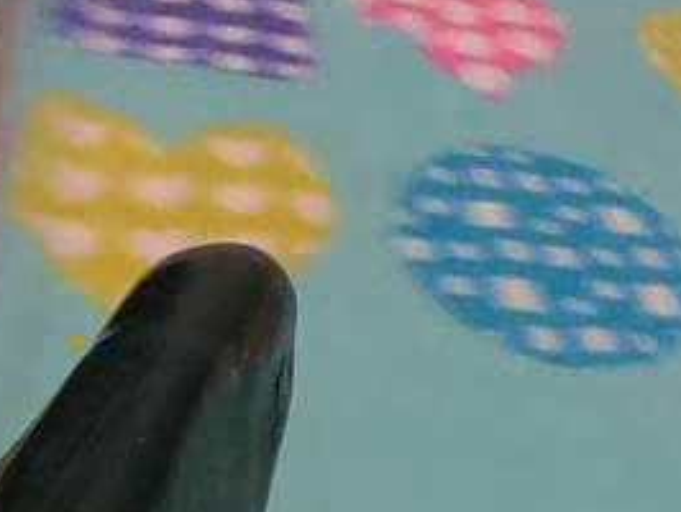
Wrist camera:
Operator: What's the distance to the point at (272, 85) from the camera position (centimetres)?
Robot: Approx. 47.4 cm.
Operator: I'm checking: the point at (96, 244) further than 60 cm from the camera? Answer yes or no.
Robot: No.
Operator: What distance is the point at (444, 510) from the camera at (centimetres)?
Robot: Approx. 32.0 cm.
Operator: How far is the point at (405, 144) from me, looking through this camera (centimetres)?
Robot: Approx. 46.4 cm.
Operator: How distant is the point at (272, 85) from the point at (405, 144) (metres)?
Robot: Approx. 0.065 m.
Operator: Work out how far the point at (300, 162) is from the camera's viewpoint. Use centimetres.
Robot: Approx. 43.7 cm.
